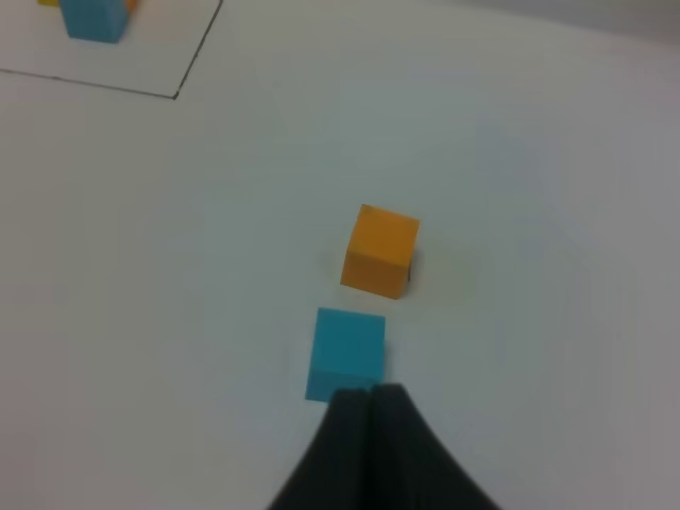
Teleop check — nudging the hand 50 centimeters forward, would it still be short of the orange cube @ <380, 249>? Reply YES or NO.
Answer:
NO
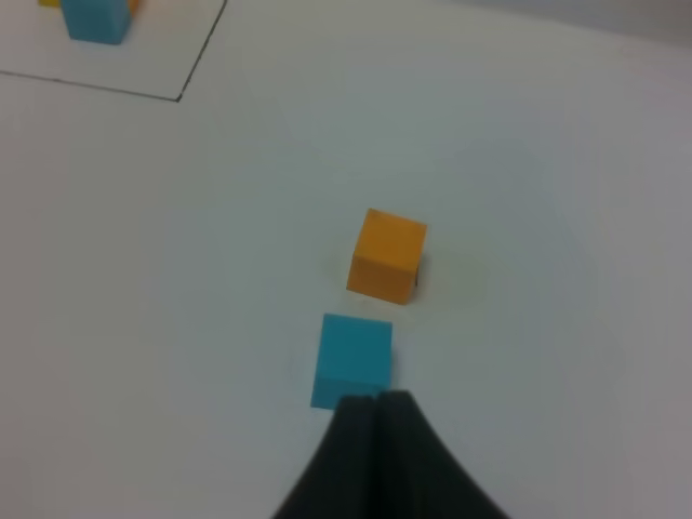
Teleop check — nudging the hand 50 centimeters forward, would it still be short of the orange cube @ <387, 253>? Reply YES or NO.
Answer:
NO
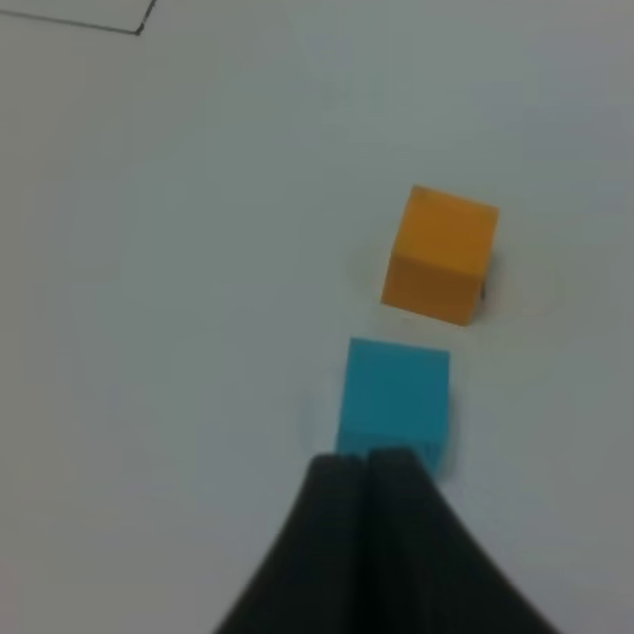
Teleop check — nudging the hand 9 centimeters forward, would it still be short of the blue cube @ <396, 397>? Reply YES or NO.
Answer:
YES
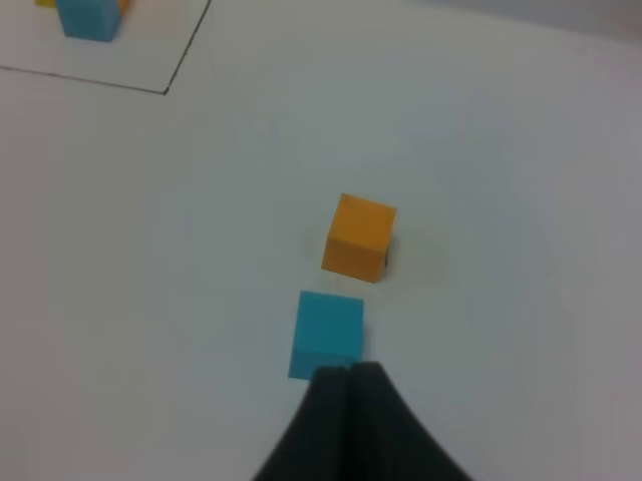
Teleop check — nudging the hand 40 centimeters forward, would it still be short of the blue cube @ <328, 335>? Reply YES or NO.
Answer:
NO
